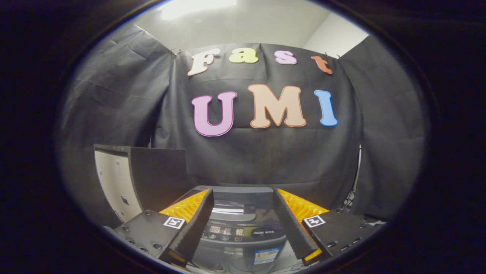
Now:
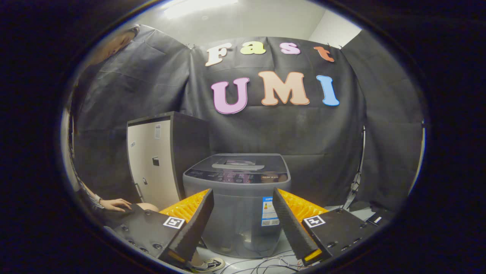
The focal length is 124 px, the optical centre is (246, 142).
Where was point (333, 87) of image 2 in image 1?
[332, 104]
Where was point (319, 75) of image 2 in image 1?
[317, 89]
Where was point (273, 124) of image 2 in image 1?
[264, 150]
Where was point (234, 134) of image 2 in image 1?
[218, 160]
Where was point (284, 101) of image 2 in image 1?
[278, 122]
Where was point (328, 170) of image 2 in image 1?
[322, 195]
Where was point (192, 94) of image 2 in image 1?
[170, 109]
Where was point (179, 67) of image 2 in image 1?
[159, 75]
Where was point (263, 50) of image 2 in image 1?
[255, 58]
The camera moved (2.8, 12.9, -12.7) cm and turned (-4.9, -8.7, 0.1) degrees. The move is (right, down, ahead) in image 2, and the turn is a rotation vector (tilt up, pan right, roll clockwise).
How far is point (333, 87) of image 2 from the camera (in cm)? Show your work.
Match in image 1: (332, 104)
Lens distortion: too large to triangulate
Depth by eye ≈ 69.8 cm
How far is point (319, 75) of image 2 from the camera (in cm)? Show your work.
Match in image 1: (317, 89)
Lens distortion: too large to triangulate
Depth by eye ≈ 71.4 cm
